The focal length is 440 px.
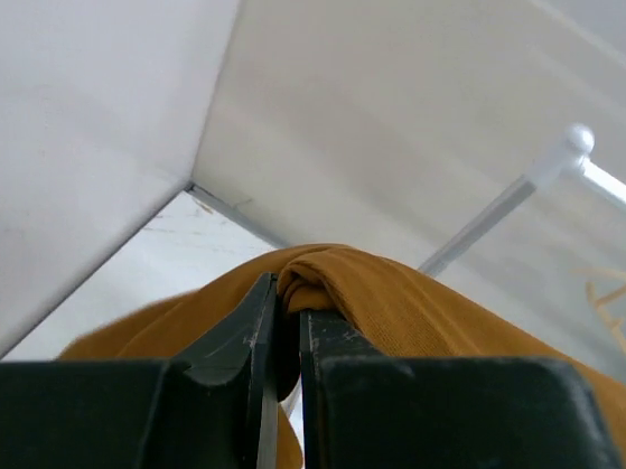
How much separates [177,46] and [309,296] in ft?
1.599

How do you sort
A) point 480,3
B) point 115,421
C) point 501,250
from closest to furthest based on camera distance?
1. point 115,421
2. point 480,3
3. point 501,250

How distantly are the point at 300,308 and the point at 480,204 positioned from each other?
65.5 centimetres

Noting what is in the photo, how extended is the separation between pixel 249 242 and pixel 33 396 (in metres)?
0.804

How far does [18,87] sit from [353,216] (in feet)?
1.853

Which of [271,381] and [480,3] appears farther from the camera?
[480,3]

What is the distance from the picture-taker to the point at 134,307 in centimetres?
64.1

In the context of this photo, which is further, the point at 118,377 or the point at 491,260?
the point at 491,260

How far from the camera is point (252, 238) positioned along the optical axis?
0.842 meters

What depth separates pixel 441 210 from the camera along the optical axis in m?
0.735

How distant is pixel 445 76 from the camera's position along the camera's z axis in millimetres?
617

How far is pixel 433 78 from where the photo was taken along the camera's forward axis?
62.4 cm

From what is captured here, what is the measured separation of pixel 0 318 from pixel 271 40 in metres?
0.523

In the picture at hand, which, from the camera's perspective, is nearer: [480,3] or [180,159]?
[480,3]

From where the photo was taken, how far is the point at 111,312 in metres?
0.620

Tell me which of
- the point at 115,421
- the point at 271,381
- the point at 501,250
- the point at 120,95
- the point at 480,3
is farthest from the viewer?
the point at 501,250

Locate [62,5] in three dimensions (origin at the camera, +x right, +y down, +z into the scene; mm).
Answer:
(-183, -168, 316)

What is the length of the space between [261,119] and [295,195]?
0.152 metres

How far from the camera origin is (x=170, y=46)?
19.58 inches

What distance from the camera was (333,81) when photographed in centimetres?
67.3

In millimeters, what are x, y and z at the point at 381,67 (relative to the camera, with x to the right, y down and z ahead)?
(100, -243, 638)

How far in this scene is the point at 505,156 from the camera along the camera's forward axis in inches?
25.57

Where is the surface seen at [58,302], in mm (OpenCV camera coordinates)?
(-352, 94, 600)
